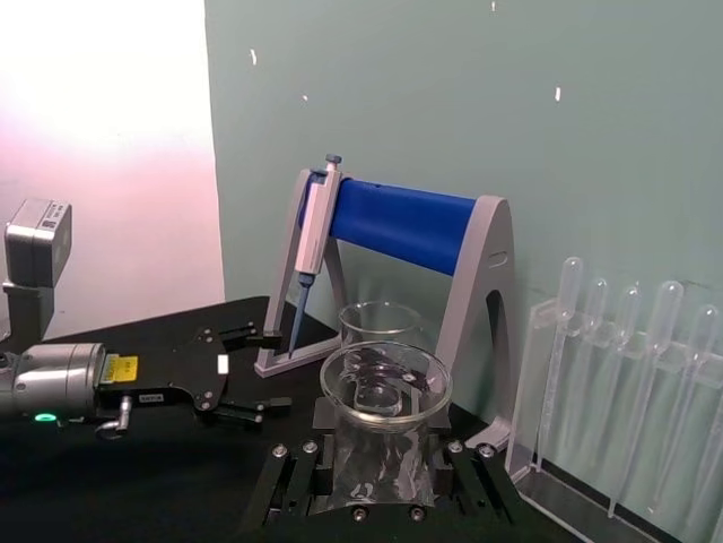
Determine the distance from the point at [700, 281] to the point at [77, 377]. [cm] Answer: 47.3
Using depth, how far is the point at [94, 359] from the point at [426, 387] (cm)? Answer: 28.9
Is it more than 20 centimeters from the camera to the point at [700, 281]? Answer: yes
Taking the point at [77, 377] as the reference, how far behind it is the point at [461, 148] in depth (cm)? Answer: 15.8
How much distance separates the camera from the point at [217, 334] (cm)? Answer: 40.1
Identify whichever of the point at [94, 359] and the point at [472, 427] lies farther from the camera. Answer: point at [472, 427]
What's the camera depth reading for the point at [426, 387] (cm)? Answer: 16.1
